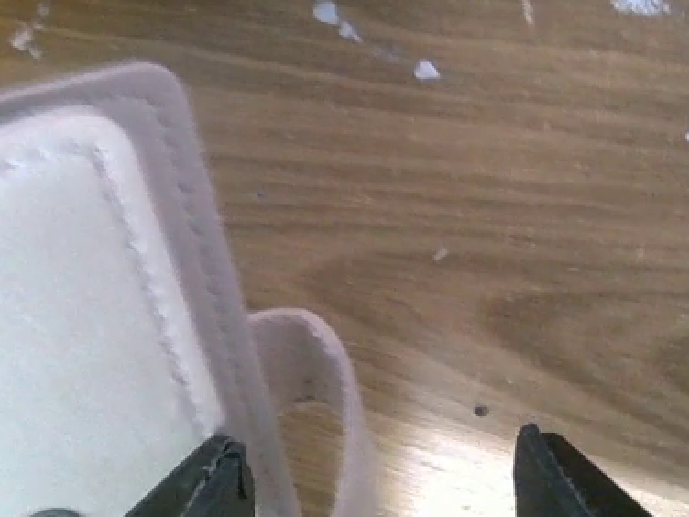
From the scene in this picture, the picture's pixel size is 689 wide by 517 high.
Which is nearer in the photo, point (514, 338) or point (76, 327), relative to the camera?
point (76, 327)

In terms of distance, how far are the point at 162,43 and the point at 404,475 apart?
0.10m

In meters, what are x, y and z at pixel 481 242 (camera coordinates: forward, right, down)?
(0.131, 0.025, -0.003)

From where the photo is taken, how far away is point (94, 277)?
0.238 ft

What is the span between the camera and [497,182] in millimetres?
129

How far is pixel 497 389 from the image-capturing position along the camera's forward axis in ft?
0.44

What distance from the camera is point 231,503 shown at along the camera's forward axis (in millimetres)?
89

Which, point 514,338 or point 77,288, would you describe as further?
point 514,338

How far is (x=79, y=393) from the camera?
0.256 feet

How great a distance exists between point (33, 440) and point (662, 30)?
0.11 meters

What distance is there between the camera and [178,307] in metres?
0.08

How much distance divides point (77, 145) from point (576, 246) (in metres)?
0.09

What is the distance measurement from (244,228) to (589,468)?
0.09m

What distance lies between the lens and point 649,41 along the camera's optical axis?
11.8cm

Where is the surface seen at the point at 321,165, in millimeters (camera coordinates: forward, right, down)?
(141, -4, -18)

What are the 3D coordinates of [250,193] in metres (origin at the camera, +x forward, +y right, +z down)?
(0.147, -0.019, -0.013)

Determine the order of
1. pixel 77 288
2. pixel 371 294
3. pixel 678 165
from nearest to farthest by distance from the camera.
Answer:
pixel 77 288 < pixel 678 165 < pixel 371 294

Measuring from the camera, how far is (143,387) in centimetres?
8.1

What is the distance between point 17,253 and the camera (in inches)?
2.72

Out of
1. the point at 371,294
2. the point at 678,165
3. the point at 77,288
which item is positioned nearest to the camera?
the point at 77,288

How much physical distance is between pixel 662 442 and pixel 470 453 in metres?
0.03

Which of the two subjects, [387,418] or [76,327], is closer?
[76,327]
